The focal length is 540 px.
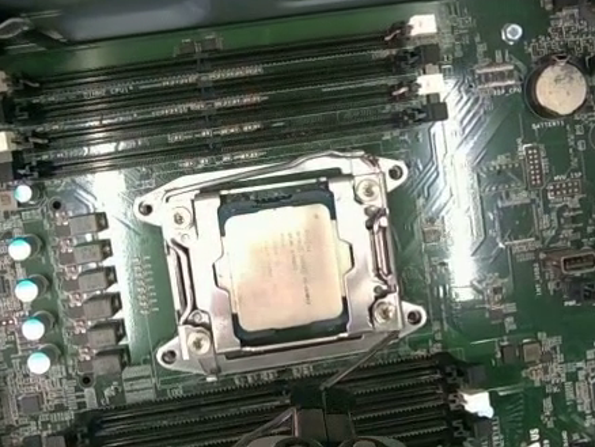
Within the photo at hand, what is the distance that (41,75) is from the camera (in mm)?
193

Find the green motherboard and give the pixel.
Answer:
(508,212)

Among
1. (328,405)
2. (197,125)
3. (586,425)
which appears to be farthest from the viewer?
(586,425)

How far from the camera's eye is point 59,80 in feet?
0.630

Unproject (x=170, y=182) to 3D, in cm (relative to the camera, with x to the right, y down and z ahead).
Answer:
(-4.8, -1.5, 20.1)

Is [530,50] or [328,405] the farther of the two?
[530,50]

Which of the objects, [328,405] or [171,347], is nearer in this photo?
[328,405]

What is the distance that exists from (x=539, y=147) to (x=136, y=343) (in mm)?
174

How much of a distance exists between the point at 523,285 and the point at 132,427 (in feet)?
0.530

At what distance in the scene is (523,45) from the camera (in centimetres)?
20.8

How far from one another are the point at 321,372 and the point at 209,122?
0.343ft

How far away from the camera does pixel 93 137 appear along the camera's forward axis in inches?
7.71

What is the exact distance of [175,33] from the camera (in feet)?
0.645

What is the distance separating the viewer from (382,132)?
8.10 inches

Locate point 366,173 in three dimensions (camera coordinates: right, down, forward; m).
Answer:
(0.026, -0.019, 0.203)

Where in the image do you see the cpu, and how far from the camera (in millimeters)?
[280, 265], 199 millimeters

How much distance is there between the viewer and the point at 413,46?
193 millimetres

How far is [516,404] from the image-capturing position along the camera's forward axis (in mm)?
219

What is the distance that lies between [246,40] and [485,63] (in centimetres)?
9.3
